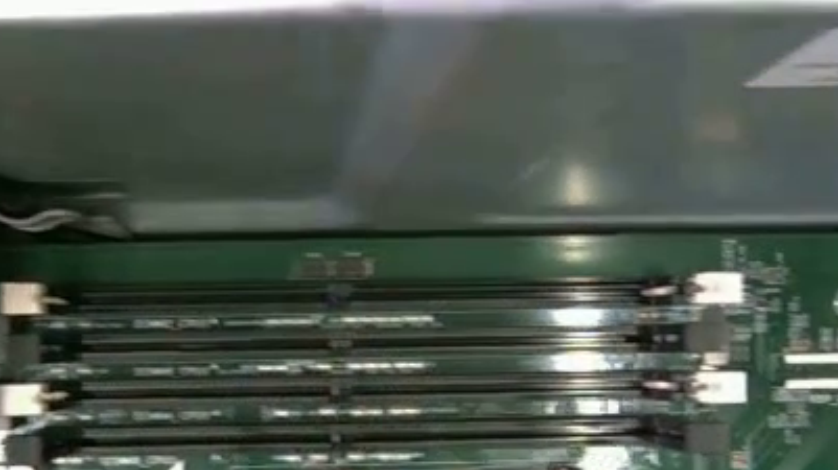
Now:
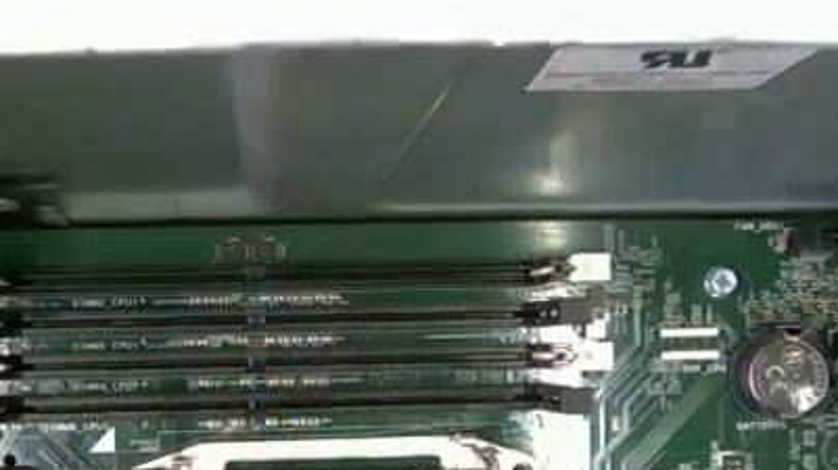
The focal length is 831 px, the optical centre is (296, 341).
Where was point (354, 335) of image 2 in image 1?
[448, 361]
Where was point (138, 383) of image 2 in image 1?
[209, 413]
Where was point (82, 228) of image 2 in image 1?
[147, 242]
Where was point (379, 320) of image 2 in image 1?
[476, 344]
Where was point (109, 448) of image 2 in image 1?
out of view
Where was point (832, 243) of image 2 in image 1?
out of view
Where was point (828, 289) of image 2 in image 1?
out of view
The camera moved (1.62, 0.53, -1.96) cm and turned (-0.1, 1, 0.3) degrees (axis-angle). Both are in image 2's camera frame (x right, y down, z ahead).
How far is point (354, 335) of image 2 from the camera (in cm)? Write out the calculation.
Match in image 1: (448, 361)
Lens distortion: small
Corrected for the turn = (448, 361) rotated by (0.1, -1, -0.3) degrees = (433, 359)
Shift in x = 433 - 354 = 79 px
Pixels from centre = 433 - 296 = 137 px
Depth = (focal length × move right - pixels from centre × move ahead) / shift = (831 × 1.62 - 137 × (-1.96)) / 79 = (1346.22 - (-268.52)) / 79 = 1614.74 / 79 = 20.4 cm
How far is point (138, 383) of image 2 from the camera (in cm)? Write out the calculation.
Match in image 1: (209, 413)
Lens distortion: small
Corrected for the turn = (209, 413) rotated by (0.1, -1, -0.3) degrees = (195, 412)
Shift in x = 195 - 138 = 57 px
Pixels from centre = 195 - 296 = -101 px
Depth = (focal length × move right - pixels from centre × move ahead) / shift = (831 × 1.62 - (-101) × (-1.96)) / 57 = (1346.22 - 197.96) / 57 = 1148.26 / 57 = 20.1 cm
